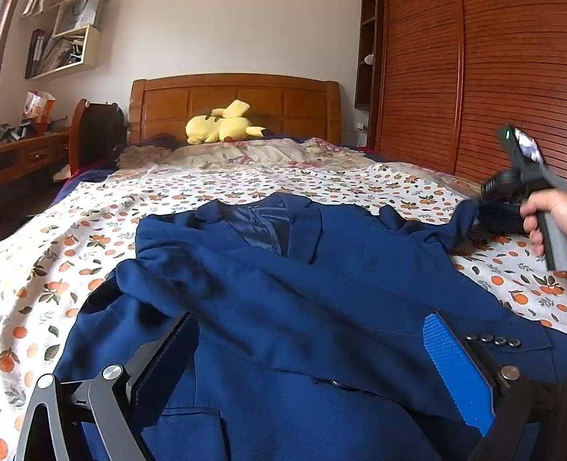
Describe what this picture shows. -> Dark blue clothing is spread over a bed with a fruit-print sheet and a wooden headboard, with gripper fingers in the foreground and a hand holding a device at the right.
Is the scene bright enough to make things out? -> Yes, the room is well lit and most things are easy to make out.
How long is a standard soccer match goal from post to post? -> A full-size soccer goal is 7.32 metres wide between the posts.
What distance is there between the surface at (x=140, y=111) and the spot at pixel (x=515, y=67)? Measure in centimeters. -> 205.6 cm
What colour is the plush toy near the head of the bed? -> Yellow
